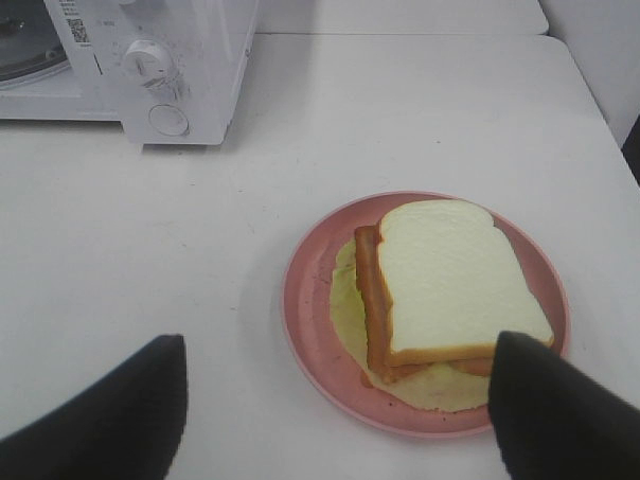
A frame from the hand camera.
Q1. Estimate how far the sandwich at (456,280) sits to the left or right of the gripper tips. Reply in plain English.
A1. Close to 8.7 cm right.

Q2. lateral offset of the round pink plate at (318,319) from the gripper fingers? Reply in plain English.
A2. Estimate: 1.0 cm left.

Q3. How far is the round pink plate at (318,319) in front of your fingers, counting only the direction they point? Reply in plain English.
A3. Roughly 24.4 cm.

